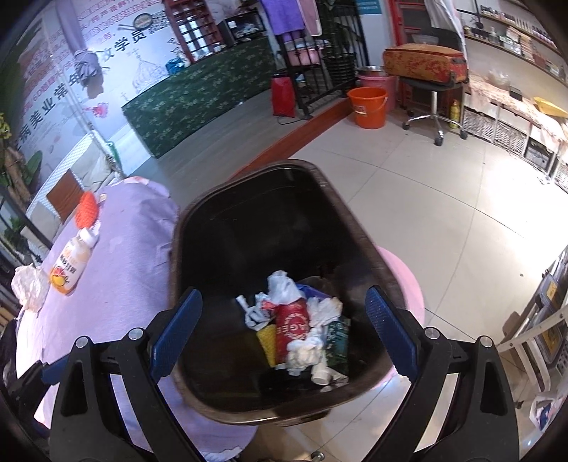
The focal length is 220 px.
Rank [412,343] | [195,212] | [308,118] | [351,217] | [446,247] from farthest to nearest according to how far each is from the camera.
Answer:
[308,118] > [446,247] > [195,212] > [351,217] > [412,343]

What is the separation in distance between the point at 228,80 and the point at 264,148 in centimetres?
147.2

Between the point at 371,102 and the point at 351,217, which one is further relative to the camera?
the point at 371,102

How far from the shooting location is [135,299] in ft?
0.56

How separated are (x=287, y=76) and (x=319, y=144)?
0.58 m

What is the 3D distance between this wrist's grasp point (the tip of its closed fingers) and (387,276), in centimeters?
7.7

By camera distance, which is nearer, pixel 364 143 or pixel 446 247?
pixel 446 247

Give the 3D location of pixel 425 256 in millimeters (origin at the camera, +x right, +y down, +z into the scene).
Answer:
(533, 101, 720)

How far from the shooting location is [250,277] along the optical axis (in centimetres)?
41.6

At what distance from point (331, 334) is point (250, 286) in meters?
0.19

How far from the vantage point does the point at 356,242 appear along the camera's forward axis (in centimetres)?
18.2

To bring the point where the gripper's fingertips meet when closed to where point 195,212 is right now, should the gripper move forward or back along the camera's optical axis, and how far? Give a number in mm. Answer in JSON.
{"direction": "forward", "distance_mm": 157}

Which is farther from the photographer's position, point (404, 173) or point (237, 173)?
point (237, 173)

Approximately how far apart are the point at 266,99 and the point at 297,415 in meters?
2.45

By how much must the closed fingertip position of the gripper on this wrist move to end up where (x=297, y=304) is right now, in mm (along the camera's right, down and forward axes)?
(18, 99, 258)

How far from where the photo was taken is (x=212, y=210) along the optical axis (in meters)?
0.31

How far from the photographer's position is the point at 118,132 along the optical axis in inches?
70.87

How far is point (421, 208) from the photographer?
2.792 ft

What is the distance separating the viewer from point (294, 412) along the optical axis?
4.25 inches

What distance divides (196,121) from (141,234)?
229.0cm

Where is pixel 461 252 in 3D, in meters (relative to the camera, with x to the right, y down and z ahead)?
(0.696, 0.088, 0.665)

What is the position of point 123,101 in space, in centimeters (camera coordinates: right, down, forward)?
(-188.1, -148.0, 165.3)

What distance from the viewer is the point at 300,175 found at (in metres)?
0.28

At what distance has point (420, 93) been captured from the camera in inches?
48.80

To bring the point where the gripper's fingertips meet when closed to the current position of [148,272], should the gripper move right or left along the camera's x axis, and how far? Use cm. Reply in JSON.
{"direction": "left", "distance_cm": 14.9}

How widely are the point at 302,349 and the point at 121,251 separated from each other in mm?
287

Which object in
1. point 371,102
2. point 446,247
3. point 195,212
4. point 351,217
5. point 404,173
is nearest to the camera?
point 351,217
